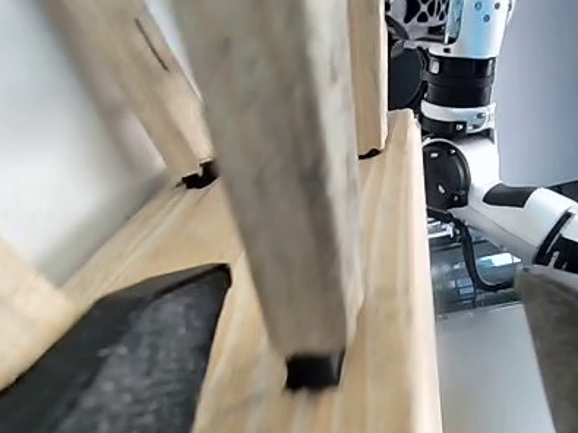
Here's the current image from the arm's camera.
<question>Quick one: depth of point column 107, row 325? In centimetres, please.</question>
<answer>6.9 cm</answer>
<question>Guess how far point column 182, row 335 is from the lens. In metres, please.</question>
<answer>0.080 m</answer>
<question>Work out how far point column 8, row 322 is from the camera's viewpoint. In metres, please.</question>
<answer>0.068 m</answer>
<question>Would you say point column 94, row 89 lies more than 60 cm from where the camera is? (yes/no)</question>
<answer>no</answer>
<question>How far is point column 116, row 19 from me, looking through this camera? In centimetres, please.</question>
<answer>21.8 cm</answer>
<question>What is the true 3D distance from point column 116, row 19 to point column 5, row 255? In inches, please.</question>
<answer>7.0 in</answer>
